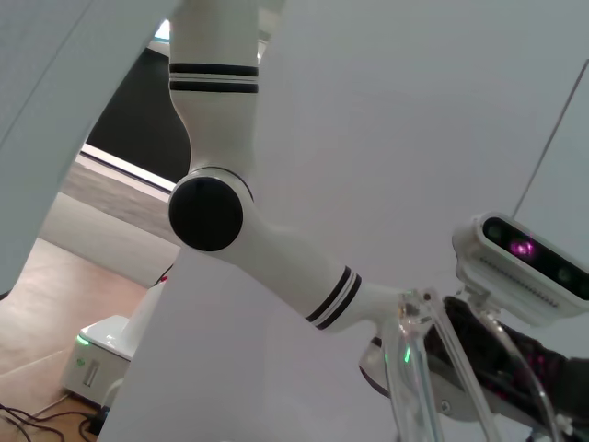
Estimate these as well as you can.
Camera distance of the spot at <159, 168>? Tell me briefly.
=> The depth at the spot at <159, 168> is 213.1 inches.
Relative to the camera, is the spot at <136, 301> farther off than the spot at <228, 20>?
=> yes
How far is the spot at <195, 16> from where the picture was taken? Use a full sentence.
=> The spot at <195, 16> lies at roughly 17.3 inches from the camera.
How far into the scene is the spot at <346, 406>, counting from the camera? Use a full sentence.
=> Measured from the camera, the spot at <346, 406> is 32.6 inches away.
What is the true 3D distance from the spot at <228, 20> to the spot at <104, 178>? Use a full sentence.
=> The spot at <104, 178> lies at a distance from the spot at <228, 20> of about 215.1 inches.
